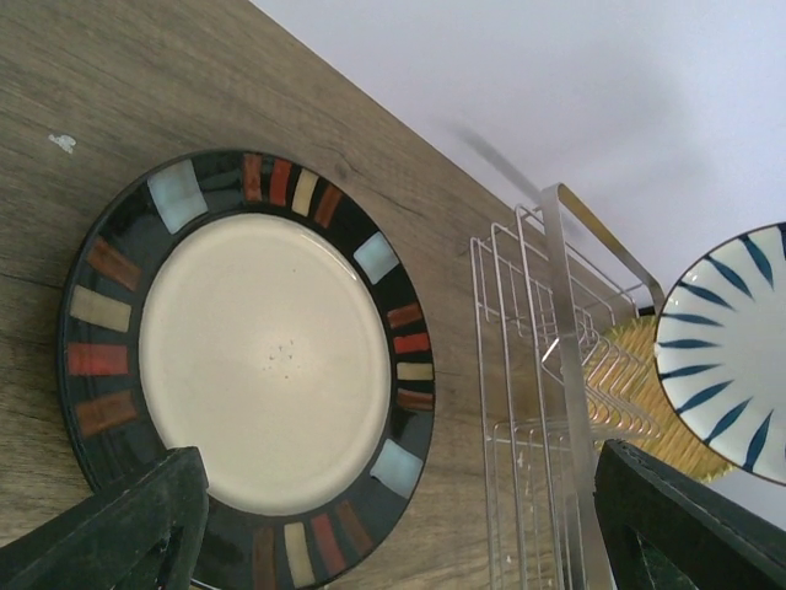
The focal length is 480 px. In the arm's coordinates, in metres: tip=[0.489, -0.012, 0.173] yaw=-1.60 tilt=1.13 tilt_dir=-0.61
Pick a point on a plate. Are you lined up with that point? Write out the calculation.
Plate: pixel (241, 322)
Where the gripper would land if lowered straight down: (102, 494)
Gap right in the image ≈ 0.043 m
Gap up in the image ≈ 0.083 m
Image right, in the arm's axes = (cos(yaw), sin(yaw)) = (cos(-1.60), sin(-1.60)) = (-0.029, -1.000)
Image up, in the arm's axes = (-sin(yaw), cos(yaw)) = (1.000, -0.029)
Move = gap right × image right + gap up × image up = 0.043 × (-0.029, -1.000) + 0.083 × (1.000, -0.029) = (0.082, -0.045) m
Target = tip + move = (0.489, -0.012) + (0.082, -0.045) = (0.571, -0.057) m
Distance to move = √(0.082² + (-0.045)²) = 0.094 m
Lined up (within 0.02 m)? 0.094 ≥ 0.02, so no
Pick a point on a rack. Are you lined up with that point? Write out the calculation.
Rack: pixel (571, 359)
Where the gripper would land if lowered straight down: (102, 494)
Gap right in the image ≈ 0.217 m
Gap up in the image ≈ 0.082 m
Image right, in the arm's axes = (cos(yaw), sin(yaw)) = (cos(-1.60), sin(-1.60)) = (-0.029, -1.000)
Image up, in the arm's axes = (-sin(yaw), cos(yaw)) = (1.000, -0.029)
Move = gap right × image right + gap up × image up = 0.217 × (-0.029, -1.000) + 0.082 × (1.000, -0.029) = (0.076, -0.219) m
Target = tip + move = (0.489, -0.012) + (0.076, -0.219) = (0.565, -0.231) m
Distance to move = √(0.076² + (-0.219)²) = 0.232 m
Lined up (within 0.02 m)? 0.232 ≥ 0.02, so no
